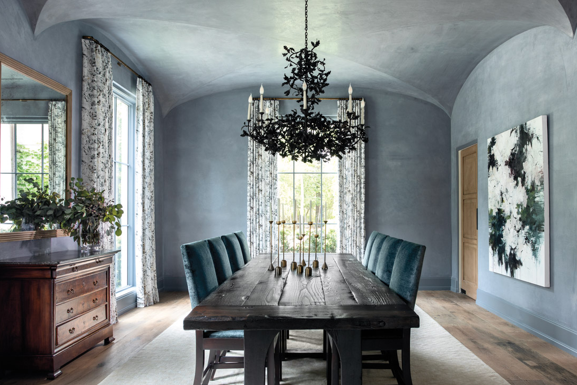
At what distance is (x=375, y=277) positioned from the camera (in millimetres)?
3106

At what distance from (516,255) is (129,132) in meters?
4.79

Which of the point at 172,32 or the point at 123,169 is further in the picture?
the point at 123,169

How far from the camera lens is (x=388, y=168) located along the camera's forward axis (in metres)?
6.60

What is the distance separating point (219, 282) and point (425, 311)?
2930mm

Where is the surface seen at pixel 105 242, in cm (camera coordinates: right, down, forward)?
(-182, 51, 453)

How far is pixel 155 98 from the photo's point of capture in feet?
21.3

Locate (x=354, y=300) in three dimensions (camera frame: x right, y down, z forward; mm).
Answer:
(362, 592, 2354)

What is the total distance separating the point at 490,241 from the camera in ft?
16.2

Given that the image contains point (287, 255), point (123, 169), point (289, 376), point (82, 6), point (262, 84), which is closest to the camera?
point (289, 376)

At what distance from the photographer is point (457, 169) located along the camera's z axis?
627 centimetres

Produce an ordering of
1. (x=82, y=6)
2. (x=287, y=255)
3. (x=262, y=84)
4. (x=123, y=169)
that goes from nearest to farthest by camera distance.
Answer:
1. (x=82, y=6)
2. (x=287, y=255)
3. (x=123, y=169)
4. (x=262, y=84)

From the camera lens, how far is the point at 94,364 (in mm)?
3408

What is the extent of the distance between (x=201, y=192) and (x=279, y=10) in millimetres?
3329

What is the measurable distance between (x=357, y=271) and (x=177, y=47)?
11.2 ft

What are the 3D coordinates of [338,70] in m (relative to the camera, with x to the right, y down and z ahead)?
(0.68, -1.64, 5.95)

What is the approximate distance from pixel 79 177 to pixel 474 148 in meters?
4.65

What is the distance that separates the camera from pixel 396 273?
2.77 metres

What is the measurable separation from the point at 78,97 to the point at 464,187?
4.88 m

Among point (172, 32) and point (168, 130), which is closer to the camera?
point (172, 32)

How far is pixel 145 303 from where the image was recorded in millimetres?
5540

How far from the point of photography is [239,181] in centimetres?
670

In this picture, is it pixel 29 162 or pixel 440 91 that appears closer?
pixel 29 162
